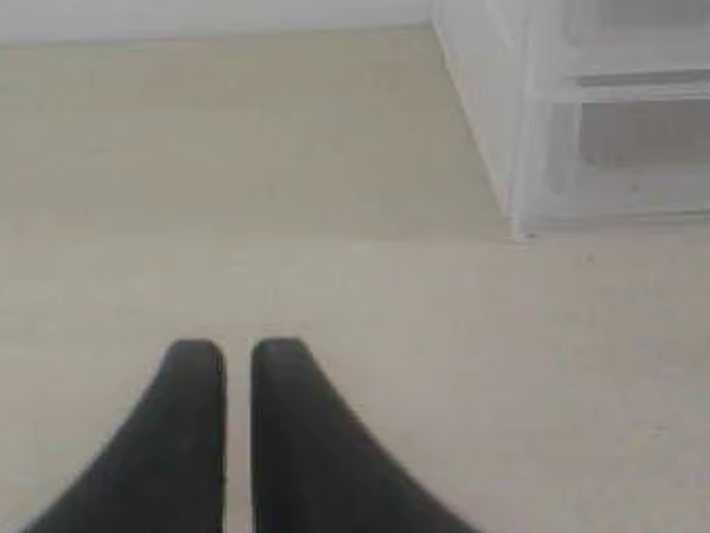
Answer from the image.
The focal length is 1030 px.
Estimate, in the real 3D scene, the distance from the surface at column 477, row 82 to the surface at column 555, row 143. Use millimetres.
Answer:
~95 millimeters
How far is the surface at column 555, row 143 from where the picture was taken (millimetres)?
Answer:
~467 millimeters
Tell me which of the surface at column 305, row 301 and the surface at column 477, row 82 sits nearer to the lens.
Answer:
the surface at column 305, row 301
Given the surface at column 337, row 531 and the surface at column 362, row 292, return the one closer to the camera.
Answer:
the surface at column 337, row 531
Please give distance of the surface at column 185, row 311 from the surface at column 362, row 292. Use millimetres.
Answer:
~77 millimeters
